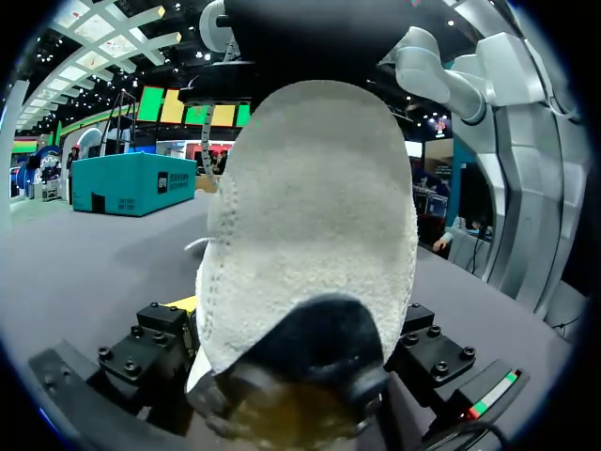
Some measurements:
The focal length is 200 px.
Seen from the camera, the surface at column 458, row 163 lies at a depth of 1.57 metres.
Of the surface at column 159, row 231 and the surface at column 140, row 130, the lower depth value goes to the surface at column 159, row 231.
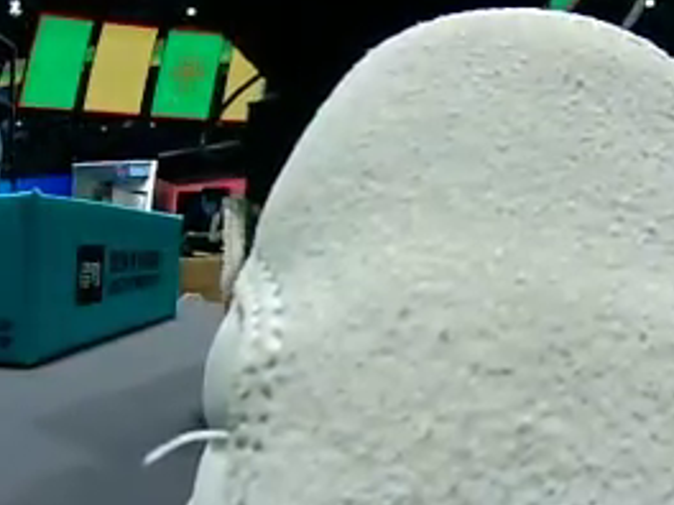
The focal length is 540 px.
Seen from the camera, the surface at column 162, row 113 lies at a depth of 5.17 metres.
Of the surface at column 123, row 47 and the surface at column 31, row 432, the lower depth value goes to the surface at column 31, row 432.
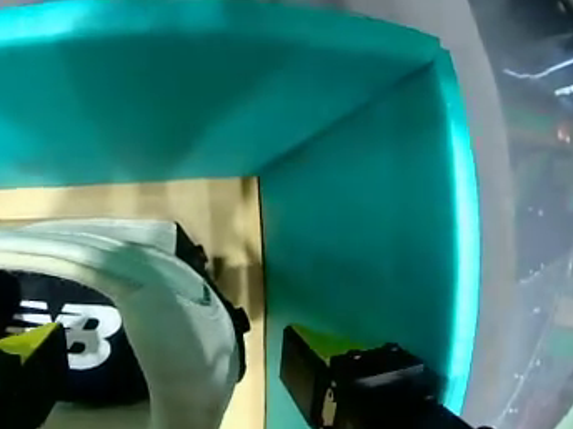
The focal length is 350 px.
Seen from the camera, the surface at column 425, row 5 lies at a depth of 0.28 metres.
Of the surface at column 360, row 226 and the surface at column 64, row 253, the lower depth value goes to the surface at column 64, row 253.
